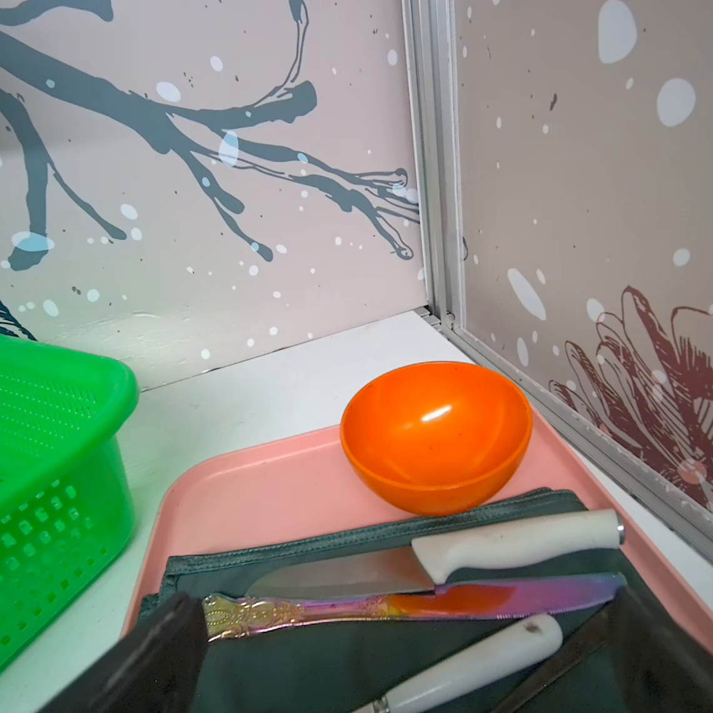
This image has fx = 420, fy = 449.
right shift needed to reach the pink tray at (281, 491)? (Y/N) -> N
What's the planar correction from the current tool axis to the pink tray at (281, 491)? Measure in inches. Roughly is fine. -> Left: 3 inches / down: 4 inches
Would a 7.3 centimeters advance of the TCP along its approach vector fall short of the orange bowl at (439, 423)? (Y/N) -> Y
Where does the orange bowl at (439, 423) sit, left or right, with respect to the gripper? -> Right
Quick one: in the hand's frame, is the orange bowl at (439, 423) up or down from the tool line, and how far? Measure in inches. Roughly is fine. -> Down: 3 inches
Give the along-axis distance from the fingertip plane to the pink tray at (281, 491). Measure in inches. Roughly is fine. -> 6 inches
